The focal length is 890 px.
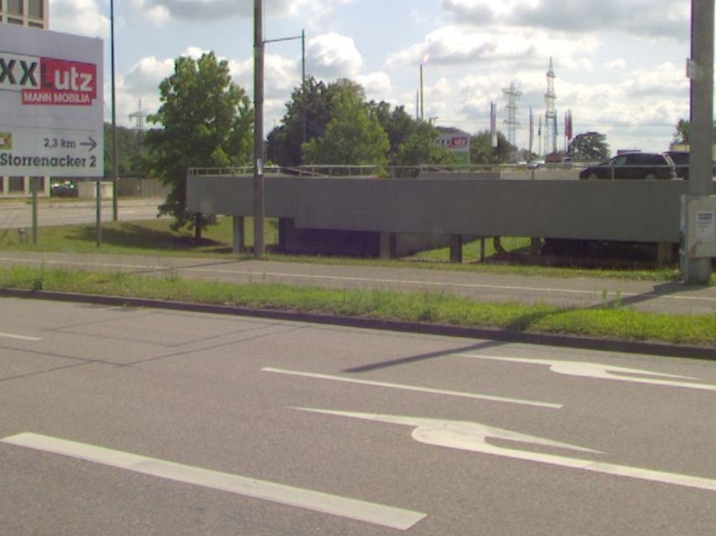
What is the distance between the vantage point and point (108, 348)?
30.2 ft

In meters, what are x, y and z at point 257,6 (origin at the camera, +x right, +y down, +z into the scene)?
(-2.06, -5.11, 17.79)

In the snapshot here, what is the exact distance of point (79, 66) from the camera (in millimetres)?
27063

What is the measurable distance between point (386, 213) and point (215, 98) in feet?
64.5

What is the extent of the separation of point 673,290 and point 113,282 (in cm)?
870

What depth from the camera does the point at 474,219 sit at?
21093 mm

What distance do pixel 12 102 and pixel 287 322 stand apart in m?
17.5

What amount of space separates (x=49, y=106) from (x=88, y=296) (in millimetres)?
14697

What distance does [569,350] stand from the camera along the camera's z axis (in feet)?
30.6

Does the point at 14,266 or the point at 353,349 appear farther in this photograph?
the point at 14,266

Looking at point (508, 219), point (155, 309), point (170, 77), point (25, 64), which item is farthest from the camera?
point (170, 77)

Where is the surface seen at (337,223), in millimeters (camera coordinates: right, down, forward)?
(-540, -1136, 22921)

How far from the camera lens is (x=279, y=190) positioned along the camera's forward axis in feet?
94.7

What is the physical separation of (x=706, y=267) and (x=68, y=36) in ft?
67.1

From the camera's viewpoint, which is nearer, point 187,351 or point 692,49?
point 187,351

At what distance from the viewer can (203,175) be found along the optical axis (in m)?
36.6

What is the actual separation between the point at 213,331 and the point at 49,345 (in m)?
1.86

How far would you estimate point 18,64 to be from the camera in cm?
2523

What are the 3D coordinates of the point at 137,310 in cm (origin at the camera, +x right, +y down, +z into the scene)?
(-302, 55, 1231)

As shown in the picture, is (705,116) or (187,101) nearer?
(705,116)

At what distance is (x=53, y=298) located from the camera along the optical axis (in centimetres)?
1385

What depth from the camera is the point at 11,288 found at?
47.3 ft

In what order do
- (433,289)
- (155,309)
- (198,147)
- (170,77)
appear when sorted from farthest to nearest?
(198,147)
(170,77)
(433,289)
(155,309)
